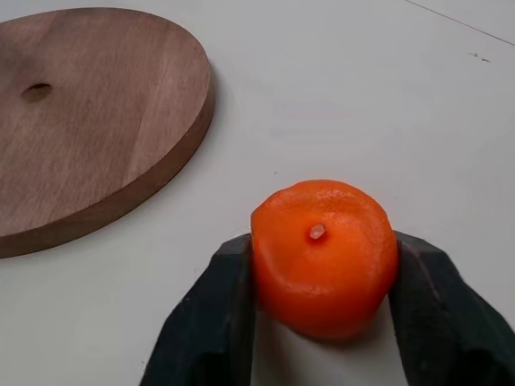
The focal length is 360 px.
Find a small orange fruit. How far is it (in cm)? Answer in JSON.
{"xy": [326, 255], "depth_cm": 8.3}
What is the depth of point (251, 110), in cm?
15.3
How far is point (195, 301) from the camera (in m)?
0.069
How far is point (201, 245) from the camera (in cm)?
11.4
